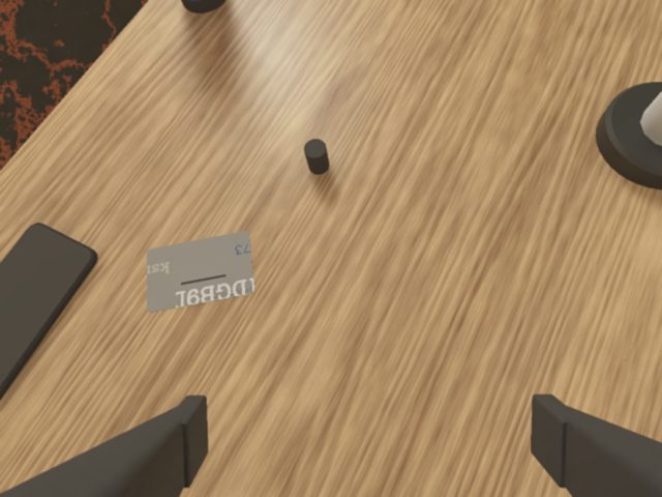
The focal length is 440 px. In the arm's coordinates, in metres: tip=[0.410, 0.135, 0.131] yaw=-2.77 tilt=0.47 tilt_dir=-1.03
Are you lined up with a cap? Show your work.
Cap: pixel (317, 156)
Where the gripper would land: (373, 424)
Gap right in the picture ≈ -0.037 m
Gap up in the picture ≈ 0.197 m
Picture right, in the arm's axes = (cos(yaw), sin(yaw)) = (cos(-2.77), sin(-2.77)) = (-0.932, -0.363)
Picture up, in the arm's axes = (-sin(yaw), cos(yaw)) = (0.363, -0.932)
Move = gap right * picture right + gap up * picture up = -0.037 * (-0.932, -0.363) + 0.197 * (0.363, -0.932) = (0.106, -0.170) m
Goal = tip + move = (0.410, 0.135) + (0.106, -0.170) = (0.516, -0.035) m
Distance to move = sqrt(0.106^2 + (-0.170)^2) = 0.200 m
Lined up (within 0.02 m)? 0.200 >= 0.02, so no
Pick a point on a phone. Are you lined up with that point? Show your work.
Phone: pixel (36, 292)
Where the gripper would land: (373, 424)
Gap right in the picture ≈ -0.264 m
Gap up in the picture ≈ 0.097 m
Picture right, in the arm's axes = (cos(yaw), sin(yaw)) = (cos(-2.77), sin(-2.77)) = (-0.932, -0.363)
Picture up, in the arm's axes = (-sin(yaw), cos(yaw)) = (0.363, -0.932)
Move = gap right * picture right + gap up * picture up = -0.264 * (-0.932, -0.363) + 0.097 * (0.363, -0.932) = (0.281, 0.005) m
Goal = tip + move = (0.410, 0.135) + (0.281, 0.005) = (0.691, 0.140) m
Distance to move = sqrt(0.281^2 + 0.005^2) = 0.281 m
Lined up (within 0.02 m)? 0.281 >= 0.02, so no
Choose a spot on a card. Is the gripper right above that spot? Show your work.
Card: pixel (199, 271)
Where the gripper would land: (373, 424)
Gap right in the picture ≈ -0.134 m
Gap up in the picture ≈ 0.112 m
Picture right, in the arm's axes = (cos(yaw), sin(yaw)) = (cos(-2.77), sin(-2.77)) = (-0.932, -0.363)
Picture up, in the arm's axes = (-sin(yaw), cos(yaw)) = (0.363, -0.932)
Move = gap right * picture right + gap up * picture up = -0.134 * (-0.932, -0.363) + 0.112 * (0.363, -0.932) = (0.166, -0.056) m
Goal = tip + move = (0.410, 0.135) + (0.166, -0.056) = (0.576, 0.079) m
Distance to move = sqrt(0.166^2 + (-0.056)^2) = 0.175 m
Lined up (within 0.02 m)? 0.175 >= 0.02, so no
